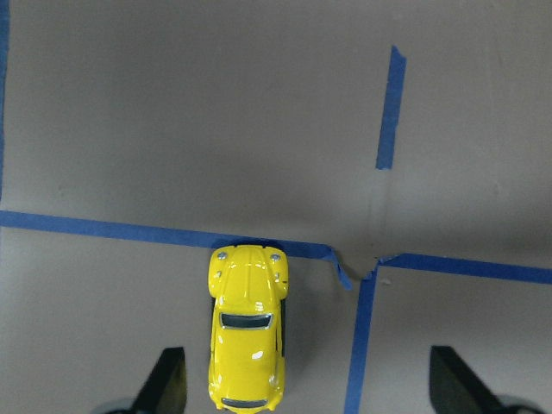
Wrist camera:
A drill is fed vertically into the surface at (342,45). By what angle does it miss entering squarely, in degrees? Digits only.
0
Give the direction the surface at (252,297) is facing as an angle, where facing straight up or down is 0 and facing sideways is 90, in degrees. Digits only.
21
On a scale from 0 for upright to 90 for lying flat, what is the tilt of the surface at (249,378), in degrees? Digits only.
87
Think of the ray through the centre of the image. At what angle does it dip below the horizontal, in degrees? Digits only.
84
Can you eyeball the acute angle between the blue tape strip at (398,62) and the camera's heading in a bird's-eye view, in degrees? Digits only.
10
